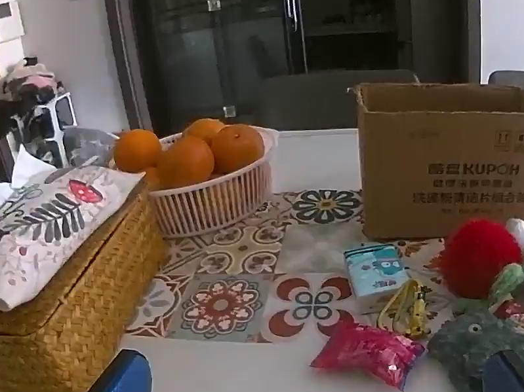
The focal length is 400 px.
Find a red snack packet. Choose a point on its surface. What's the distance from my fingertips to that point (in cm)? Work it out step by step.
Where the fingertips would meet: pixel (316, 344), depth ≈ 13.1 cm
Red snack packet: pixel (374, 350), depth ≈ 29.0 cm
Ahead = object depth - fingertip depth = 29.0 - 13.1 = 15.9 cm
Right of the fingertips ≈ 4.3 cm
Down from the fingertips ≈ 4.8 cm
Total distance = √(ahead² + right² + down²) = √(15.9² + 4.3² + 4.8²) = 17.2 cm
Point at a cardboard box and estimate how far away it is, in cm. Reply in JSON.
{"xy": [446, 155], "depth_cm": 39.2}
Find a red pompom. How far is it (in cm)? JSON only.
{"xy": [483, 247], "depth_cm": 33.0}
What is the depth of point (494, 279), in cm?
31.9
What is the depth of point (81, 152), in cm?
159.8
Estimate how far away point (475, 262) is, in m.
0.329
